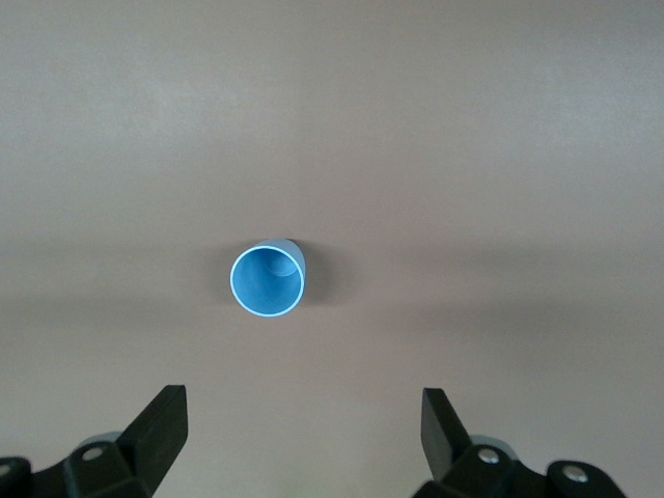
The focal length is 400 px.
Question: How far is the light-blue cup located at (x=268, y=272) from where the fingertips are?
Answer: 366 mm

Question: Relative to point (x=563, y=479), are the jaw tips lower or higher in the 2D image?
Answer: higher

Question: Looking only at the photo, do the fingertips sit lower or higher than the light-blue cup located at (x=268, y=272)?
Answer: lower

